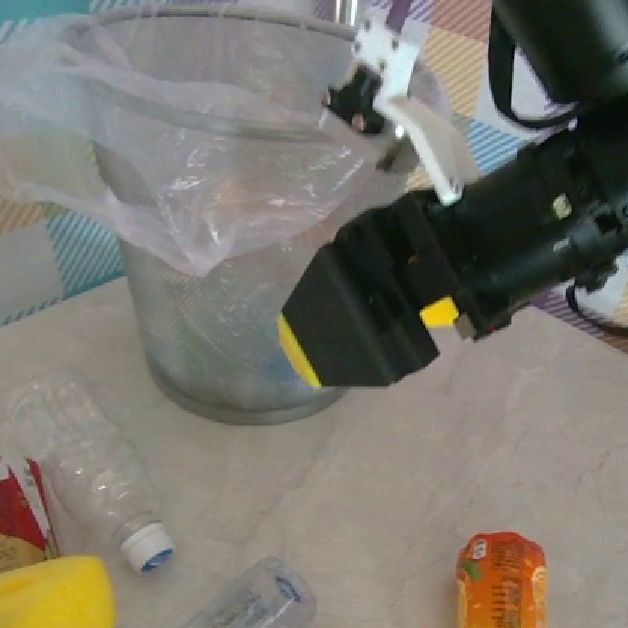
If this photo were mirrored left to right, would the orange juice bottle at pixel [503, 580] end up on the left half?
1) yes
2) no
1
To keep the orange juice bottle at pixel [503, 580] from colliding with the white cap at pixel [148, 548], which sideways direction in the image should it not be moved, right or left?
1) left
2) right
1
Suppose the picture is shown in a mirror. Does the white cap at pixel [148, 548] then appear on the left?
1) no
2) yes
1
